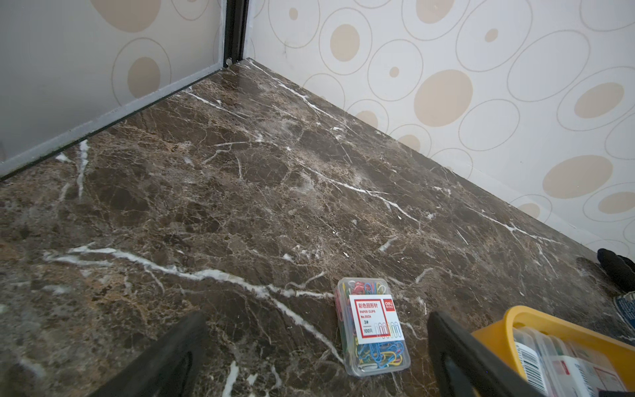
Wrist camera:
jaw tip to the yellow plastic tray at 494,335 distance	0.194 metres
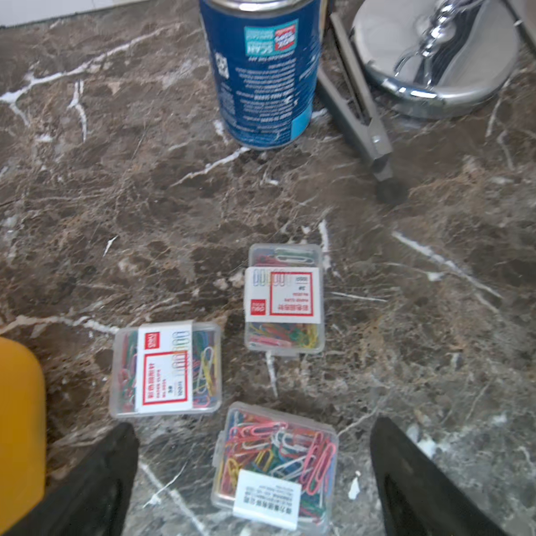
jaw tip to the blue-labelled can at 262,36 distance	0.193 metres
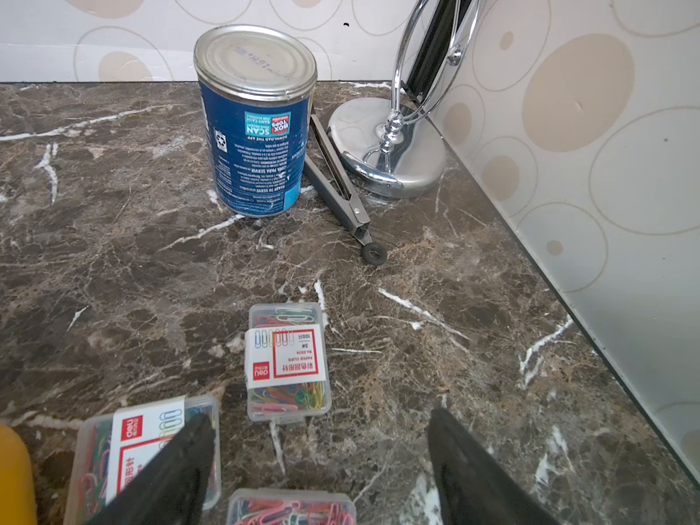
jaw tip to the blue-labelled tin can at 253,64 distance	0.210 metres
